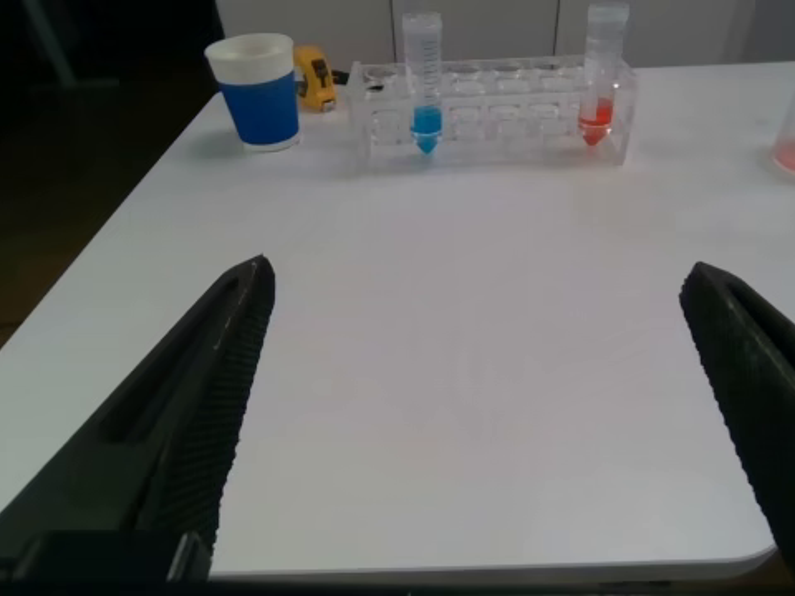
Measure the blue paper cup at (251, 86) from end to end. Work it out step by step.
Real size ≈ 10.5 cm
Edge pixels: (248, 36), (257, 149)
Size in the image = √((257 - 248)² + (149 - 36)²) = 113 px
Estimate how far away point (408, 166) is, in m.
0.478
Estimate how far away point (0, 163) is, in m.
2.225
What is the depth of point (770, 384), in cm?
8.6
